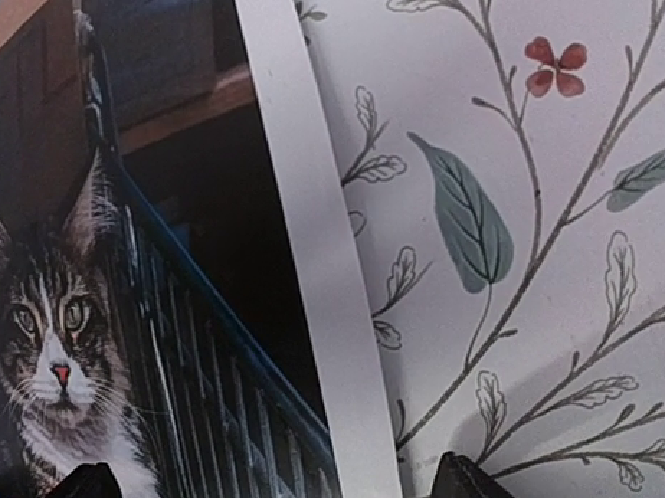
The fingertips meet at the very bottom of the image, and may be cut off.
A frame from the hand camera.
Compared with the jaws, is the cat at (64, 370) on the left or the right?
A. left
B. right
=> A
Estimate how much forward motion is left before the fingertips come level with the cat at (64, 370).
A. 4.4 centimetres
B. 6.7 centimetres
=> B
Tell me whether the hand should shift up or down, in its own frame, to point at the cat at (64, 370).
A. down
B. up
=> A
